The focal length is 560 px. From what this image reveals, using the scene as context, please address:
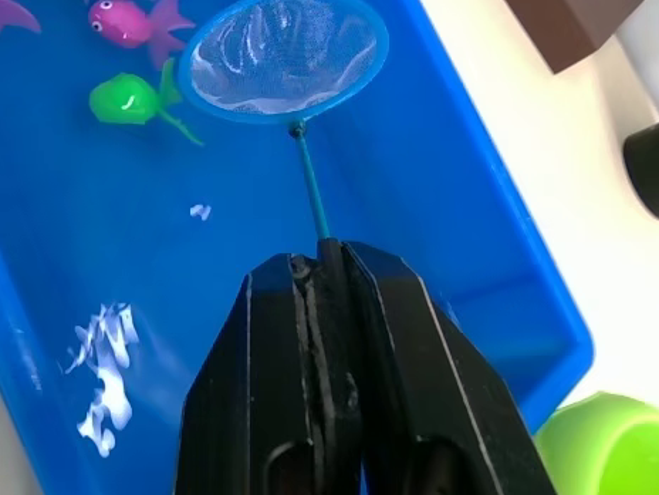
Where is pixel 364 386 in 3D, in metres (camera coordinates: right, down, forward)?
(0.004, 0.017, 0.068)

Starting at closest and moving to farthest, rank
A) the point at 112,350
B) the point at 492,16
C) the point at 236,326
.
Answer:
the point at 236,326 → the point at 112,350 → the point at 492,16

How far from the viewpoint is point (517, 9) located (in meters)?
0.472

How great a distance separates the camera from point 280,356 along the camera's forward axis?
6.4 cm

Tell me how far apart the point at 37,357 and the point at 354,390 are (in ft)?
0.241

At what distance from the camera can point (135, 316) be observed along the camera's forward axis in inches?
7.12

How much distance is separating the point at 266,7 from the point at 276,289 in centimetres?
15.0

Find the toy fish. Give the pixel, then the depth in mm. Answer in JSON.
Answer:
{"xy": [127, 98], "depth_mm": 190}

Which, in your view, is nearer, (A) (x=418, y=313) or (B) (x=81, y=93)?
(A) (x=418, y=313)

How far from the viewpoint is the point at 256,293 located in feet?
0.241

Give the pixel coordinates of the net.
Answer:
(284, 56)

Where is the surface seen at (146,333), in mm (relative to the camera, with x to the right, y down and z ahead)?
(-61, 29, 181)

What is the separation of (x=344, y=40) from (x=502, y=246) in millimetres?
107

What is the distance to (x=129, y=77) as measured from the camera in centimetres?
19.4

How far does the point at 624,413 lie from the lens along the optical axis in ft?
0.758

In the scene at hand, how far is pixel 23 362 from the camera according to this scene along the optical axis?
4.10 inches

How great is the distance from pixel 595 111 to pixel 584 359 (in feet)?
1.140

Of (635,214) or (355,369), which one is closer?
(355,369)

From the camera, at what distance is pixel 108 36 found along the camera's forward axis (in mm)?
203
